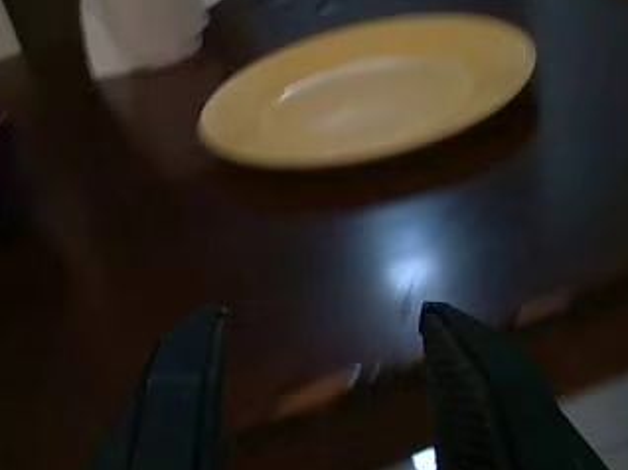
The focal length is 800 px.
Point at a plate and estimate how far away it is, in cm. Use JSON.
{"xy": [376, 89], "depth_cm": 48.5}
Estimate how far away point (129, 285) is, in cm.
37.9
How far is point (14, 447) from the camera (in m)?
0.30
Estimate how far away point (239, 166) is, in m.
0.45
